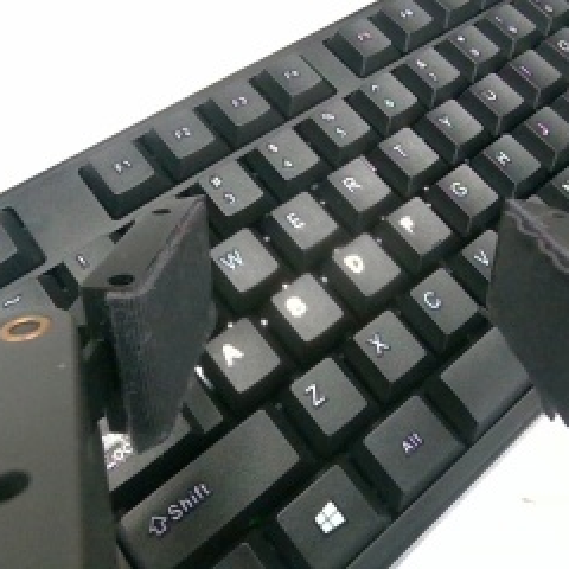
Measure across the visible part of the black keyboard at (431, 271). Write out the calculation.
Real size ≈ 13.0 cm
Edge pixels: (310, 38), (516, 434)
Apparent size = √((516 − 310)² + (434 − 38)²) = 446 px
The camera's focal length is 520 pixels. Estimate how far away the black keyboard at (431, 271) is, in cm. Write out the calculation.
Distance = focal length × real size ÷ apparent size = 520 × 13.0 ÷ 446 = 15.2 cm
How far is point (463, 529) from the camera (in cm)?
12.3
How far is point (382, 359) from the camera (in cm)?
11.9
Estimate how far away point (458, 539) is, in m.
0.12
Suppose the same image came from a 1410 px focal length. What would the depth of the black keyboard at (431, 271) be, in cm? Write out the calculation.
Distance = focal length × real size ÷ apparent size = 1410 × 13.0 ÷ 446 = 41.1 cm
